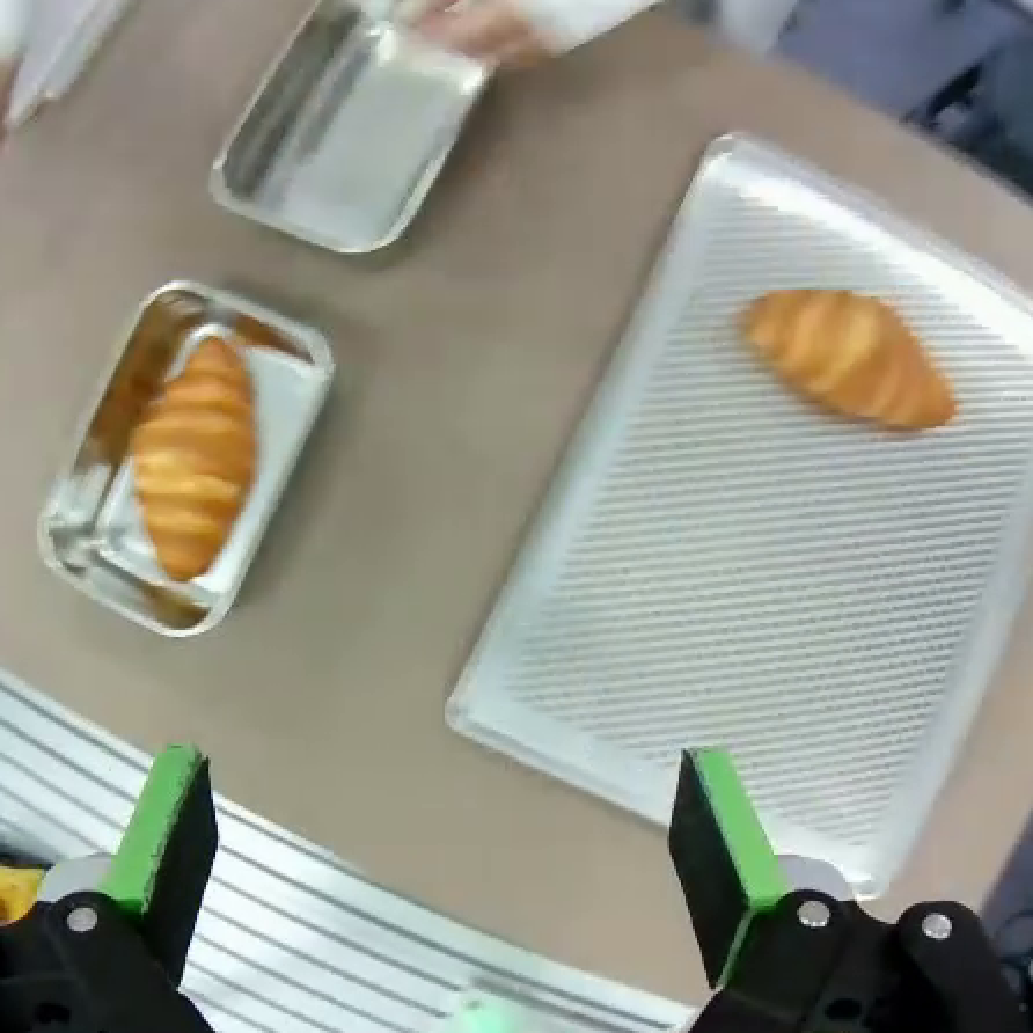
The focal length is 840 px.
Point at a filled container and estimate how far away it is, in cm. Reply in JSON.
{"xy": [186, 452], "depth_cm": 46.8}
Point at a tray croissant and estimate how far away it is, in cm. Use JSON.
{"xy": [844, 357], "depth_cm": 43.2}
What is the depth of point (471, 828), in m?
0.488
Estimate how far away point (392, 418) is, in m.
0.500
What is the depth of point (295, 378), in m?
0.494
